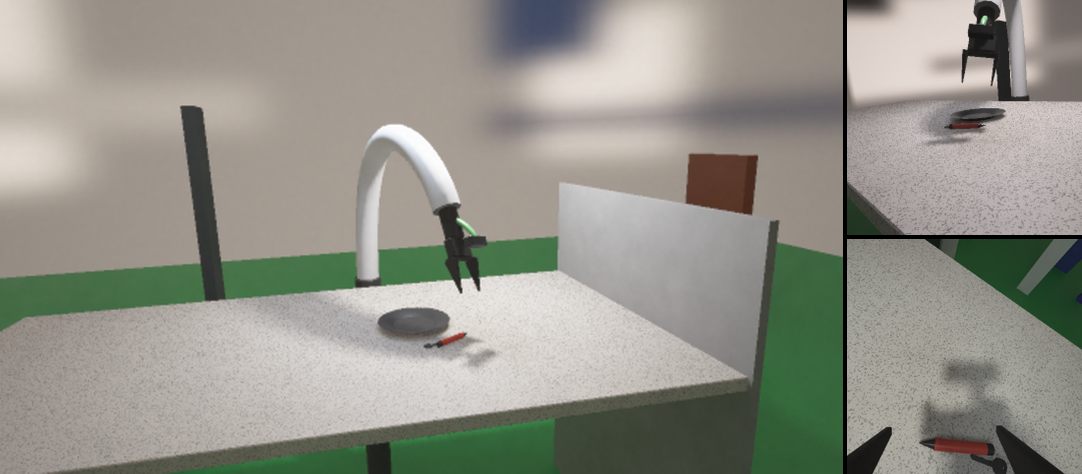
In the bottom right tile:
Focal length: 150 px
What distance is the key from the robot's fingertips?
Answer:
~15.2 cm
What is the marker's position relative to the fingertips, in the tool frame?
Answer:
1.8 cm right; 7.2 cm down; 8.5 cm forward
